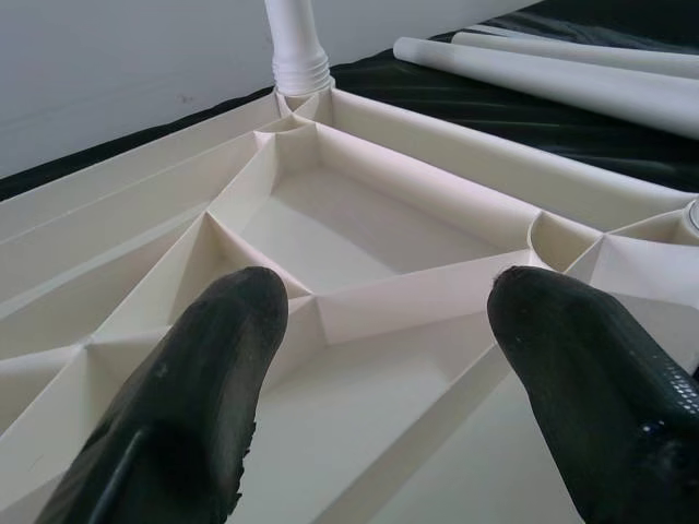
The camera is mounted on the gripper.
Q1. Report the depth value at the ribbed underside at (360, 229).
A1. 25.6 cm.

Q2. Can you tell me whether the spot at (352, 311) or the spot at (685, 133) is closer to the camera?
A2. The spot at (352, 311).

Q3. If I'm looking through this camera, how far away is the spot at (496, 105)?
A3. 38.5 cm.

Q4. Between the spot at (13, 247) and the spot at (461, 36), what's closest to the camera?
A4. The spot at (13, 247).

